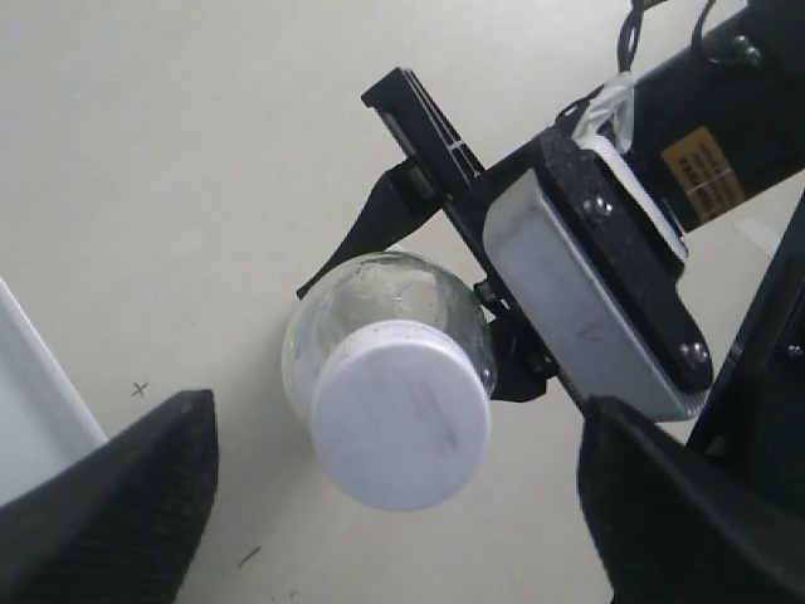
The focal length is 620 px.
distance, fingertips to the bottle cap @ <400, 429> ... 0.3 centimetres
